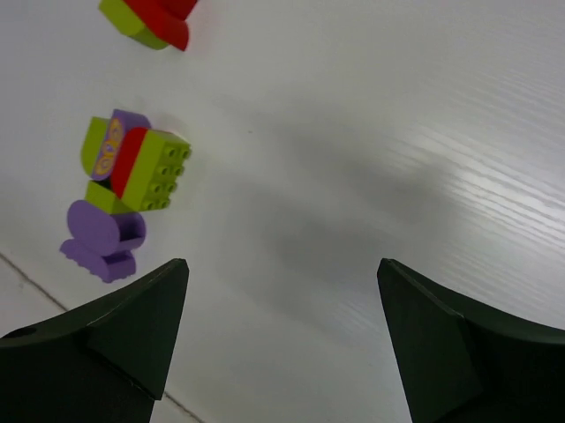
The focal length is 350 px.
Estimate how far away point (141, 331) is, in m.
0.101
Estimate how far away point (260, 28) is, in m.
0.253
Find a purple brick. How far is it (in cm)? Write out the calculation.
Position in the image: (107, 233)
Edges: (67, 222), (144, 240)
Apparent span = √((144 - 67)² + (240 - 222)²) = 79 px
True span ≈ 6.9 cm
Distance = focal length · true span / apparent span = 350 · 6.9 / 79 = 30.6 cm
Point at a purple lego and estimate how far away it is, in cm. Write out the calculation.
Position in the image: (112, 268)
Edges: (66, 255), (135, 271)
Apparent span = √((135 - 66)² + (271 - 255)²) = 71 px
True span ≈ 6.2 cm
Distance = focal length · true span / apparent span = 350 · 6.2 / 71 = 30.6 cm
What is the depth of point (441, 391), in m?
0.090
